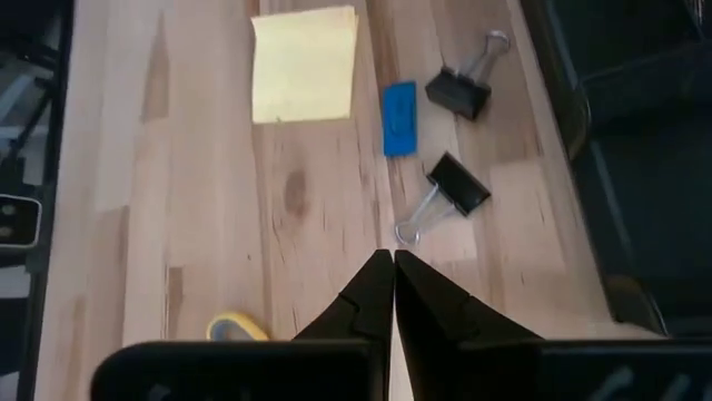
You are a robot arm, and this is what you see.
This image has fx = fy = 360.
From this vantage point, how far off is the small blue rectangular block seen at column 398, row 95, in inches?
9
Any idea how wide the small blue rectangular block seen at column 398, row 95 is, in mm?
21
